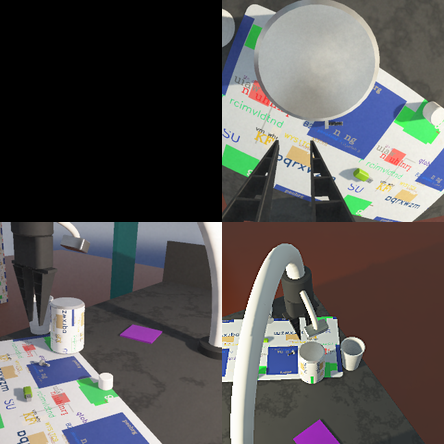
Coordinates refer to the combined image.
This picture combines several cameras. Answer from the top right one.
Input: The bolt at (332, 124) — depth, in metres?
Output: 0.235 metres
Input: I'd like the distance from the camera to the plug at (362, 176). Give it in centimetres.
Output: 27.1 centimetres
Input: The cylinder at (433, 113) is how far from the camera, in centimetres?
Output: 22.5 centimetres
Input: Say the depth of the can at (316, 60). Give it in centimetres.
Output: 10.2 centimetres
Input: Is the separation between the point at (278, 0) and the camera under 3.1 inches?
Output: nope
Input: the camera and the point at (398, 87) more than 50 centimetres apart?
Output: nope
